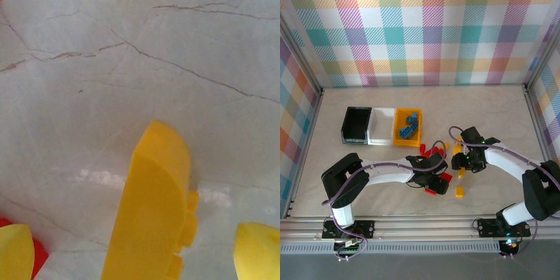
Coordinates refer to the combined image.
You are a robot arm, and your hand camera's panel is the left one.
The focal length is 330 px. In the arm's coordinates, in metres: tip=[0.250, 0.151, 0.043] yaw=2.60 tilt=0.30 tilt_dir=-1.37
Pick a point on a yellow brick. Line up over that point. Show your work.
Yellow brick: pixel (148, 208)
Going straight down, the gripper lands at: (134, 235)
Offset right in the image ≈ 0.004 m
Offset up in the image ≈ 0.009 m
Image right, in the arm's axes = (cos(yaw), sin(yaw)) = (cos(2.60), sin(2.60)) = (-0.857, 0.516)
Image up, in the arm's axes = (-sin(yaw), cos(yaw)) = (-0.516, -0.857)
Move = offset right × image right + offset up × image up = 0.004 × (-0.857, 0.516) + 0.009 × (-0.516, -0.857) = (-0.008, -0.006) m
New position = tip + move = (0.250, 0.151) + (-0.008, -0.006) = (0.242, 0.145) m
Length of the move = √((-0.008)² + (-0.006)²) = 0.010 m
Lined up before moving (within 0.02 m)? 0.010 < 0.02, so yes
